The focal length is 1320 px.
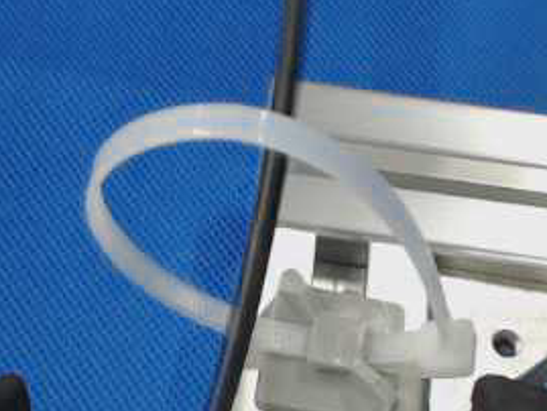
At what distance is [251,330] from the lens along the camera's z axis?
0.182 m

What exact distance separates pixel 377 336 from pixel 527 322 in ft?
0.090

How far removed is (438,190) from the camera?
201 millimetres

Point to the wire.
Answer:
(271, 175)

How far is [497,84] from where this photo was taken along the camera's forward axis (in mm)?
245

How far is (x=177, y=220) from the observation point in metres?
0.227

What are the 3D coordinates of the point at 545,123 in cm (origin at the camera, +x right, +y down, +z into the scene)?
(4.2, -1.3, 20.6)

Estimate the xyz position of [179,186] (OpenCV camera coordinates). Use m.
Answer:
(-0.016, -0.003, 0.230)

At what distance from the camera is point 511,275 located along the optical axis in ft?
0.646

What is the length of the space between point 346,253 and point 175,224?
41 millimetres

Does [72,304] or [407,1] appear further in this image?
[407,1]

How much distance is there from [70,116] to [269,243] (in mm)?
59

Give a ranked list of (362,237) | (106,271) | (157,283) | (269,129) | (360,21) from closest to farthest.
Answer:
1. (269,129)
2. (157,283)
3. (362,237)
4. (106,271)
5. (360,21)

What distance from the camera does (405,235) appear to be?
0.153 meters

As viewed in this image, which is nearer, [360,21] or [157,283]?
[157,283]

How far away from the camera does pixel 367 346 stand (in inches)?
7.07

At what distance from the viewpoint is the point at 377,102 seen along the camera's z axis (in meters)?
0.206

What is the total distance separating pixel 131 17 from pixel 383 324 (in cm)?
9.2
